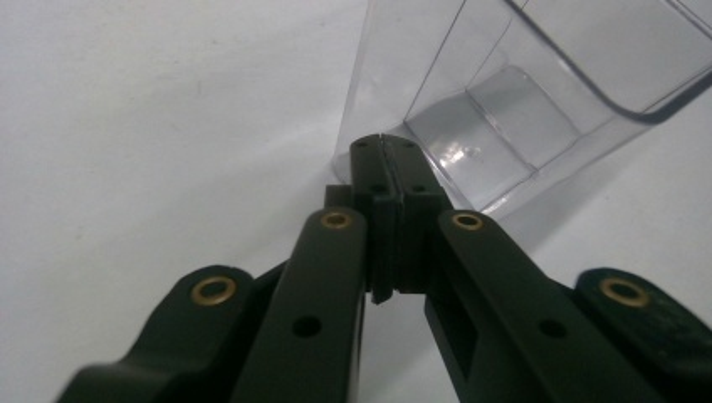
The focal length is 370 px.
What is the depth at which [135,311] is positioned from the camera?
119mm

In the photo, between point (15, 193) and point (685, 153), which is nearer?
point (15, 193)

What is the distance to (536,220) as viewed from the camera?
162 mm

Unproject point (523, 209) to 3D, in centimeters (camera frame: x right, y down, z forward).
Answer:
(7.5, 0.3, 16.3)

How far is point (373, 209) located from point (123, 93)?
0.418 feet

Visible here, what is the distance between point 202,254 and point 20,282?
55 millimetres

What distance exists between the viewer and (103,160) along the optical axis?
0.449ft

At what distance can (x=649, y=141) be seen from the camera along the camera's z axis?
0.629 ft

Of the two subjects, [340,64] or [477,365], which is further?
[340,64]

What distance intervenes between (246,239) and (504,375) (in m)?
0.10

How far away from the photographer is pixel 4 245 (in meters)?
0.12

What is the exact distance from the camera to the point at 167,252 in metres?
0.13

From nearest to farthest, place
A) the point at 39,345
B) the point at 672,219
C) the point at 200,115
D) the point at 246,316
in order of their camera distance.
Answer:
the point at 246,316 < the point at 39,345 < the point at 200,115 < the point at 672,219

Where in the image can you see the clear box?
(523,93)

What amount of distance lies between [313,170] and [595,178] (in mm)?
136

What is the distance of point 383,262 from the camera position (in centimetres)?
9.0

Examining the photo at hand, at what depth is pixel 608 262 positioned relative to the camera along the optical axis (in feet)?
0.52

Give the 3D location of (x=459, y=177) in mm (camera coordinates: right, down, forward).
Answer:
(45, -11, 158)
